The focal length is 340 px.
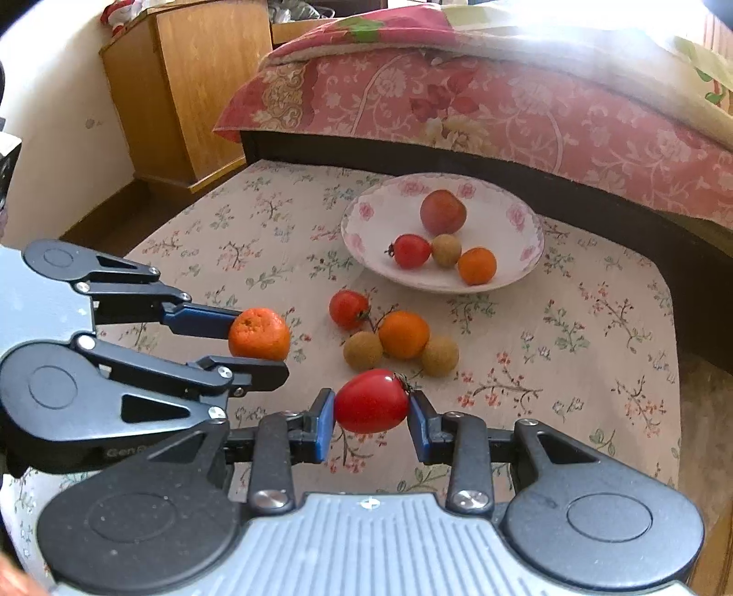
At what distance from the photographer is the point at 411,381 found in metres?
0.227

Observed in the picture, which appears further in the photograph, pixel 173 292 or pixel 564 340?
pixel 564 340

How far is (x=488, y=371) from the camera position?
8.85 inches

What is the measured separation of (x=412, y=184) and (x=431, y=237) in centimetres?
7.5

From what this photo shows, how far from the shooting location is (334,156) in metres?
0.428

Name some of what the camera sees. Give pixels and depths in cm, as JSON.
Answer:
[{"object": "wooden cabinet", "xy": [192, 87], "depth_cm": 61.8}, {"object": "red tomato", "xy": [372, 401], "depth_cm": 13.7}]

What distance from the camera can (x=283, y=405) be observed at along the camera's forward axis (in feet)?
0.725

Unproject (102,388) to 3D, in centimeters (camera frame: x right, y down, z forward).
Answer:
(-8.8, 2.3, 8.7)

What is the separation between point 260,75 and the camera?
403mm

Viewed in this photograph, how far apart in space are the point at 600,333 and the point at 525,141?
209 mm

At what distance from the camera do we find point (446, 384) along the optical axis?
0.222m

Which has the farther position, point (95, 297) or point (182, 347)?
point (182, 347)

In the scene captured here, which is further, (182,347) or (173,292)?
(182,347)

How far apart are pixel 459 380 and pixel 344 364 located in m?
0.080

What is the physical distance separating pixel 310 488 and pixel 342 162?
15.62 inches

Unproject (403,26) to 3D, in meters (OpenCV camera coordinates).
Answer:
(0.041, -0.338, 0.286)

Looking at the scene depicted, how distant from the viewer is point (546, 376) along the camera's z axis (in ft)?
0.709

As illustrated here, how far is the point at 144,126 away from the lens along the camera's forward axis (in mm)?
728
